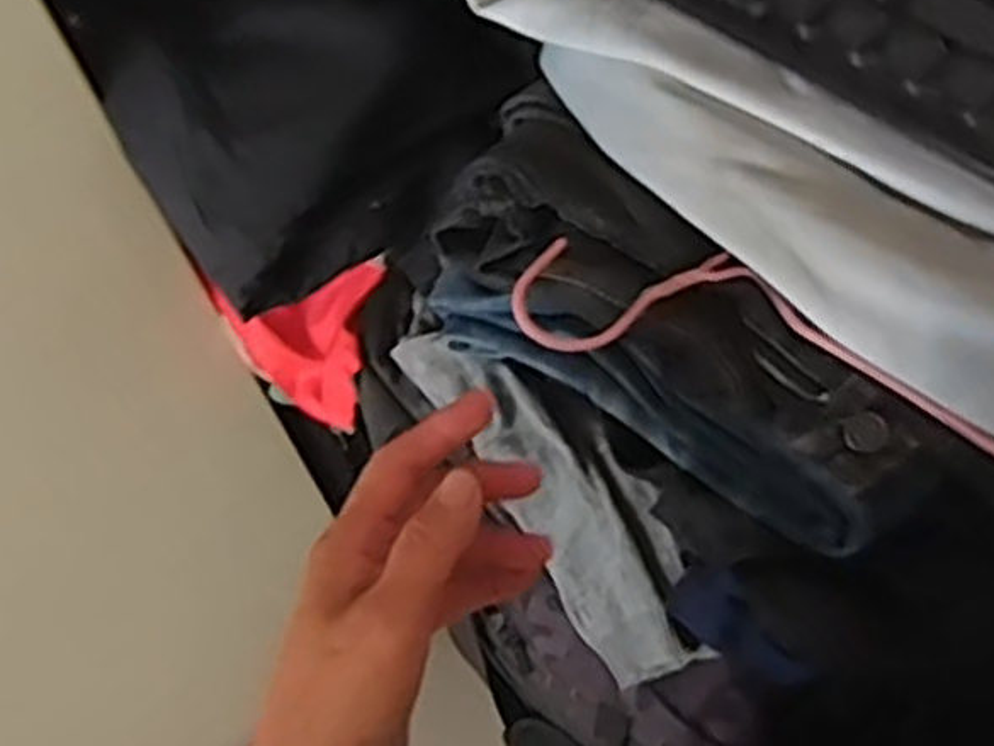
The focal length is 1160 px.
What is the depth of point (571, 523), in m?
0.621
